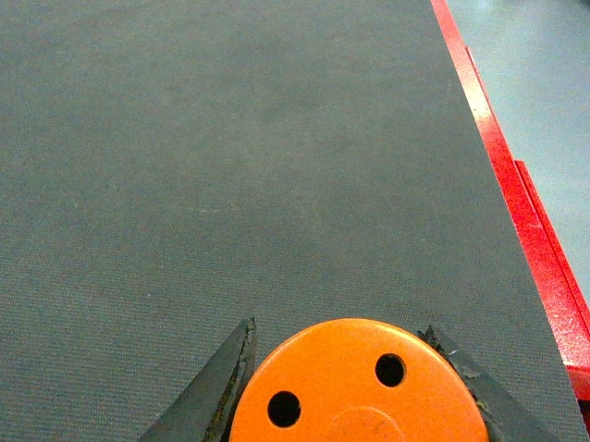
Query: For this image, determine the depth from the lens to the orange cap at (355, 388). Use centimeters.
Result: Somewhere near 7 cm.
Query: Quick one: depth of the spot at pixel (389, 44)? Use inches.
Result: Depth: 22 in.
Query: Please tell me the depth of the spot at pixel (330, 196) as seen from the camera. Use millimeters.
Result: Around 339 mm.
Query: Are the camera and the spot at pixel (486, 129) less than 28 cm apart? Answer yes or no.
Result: no
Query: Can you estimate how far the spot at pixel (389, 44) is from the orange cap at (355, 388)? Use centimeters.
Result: Just about 60 cm.
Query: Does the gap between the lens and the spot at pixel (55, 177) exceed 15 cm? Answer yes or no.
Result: yes
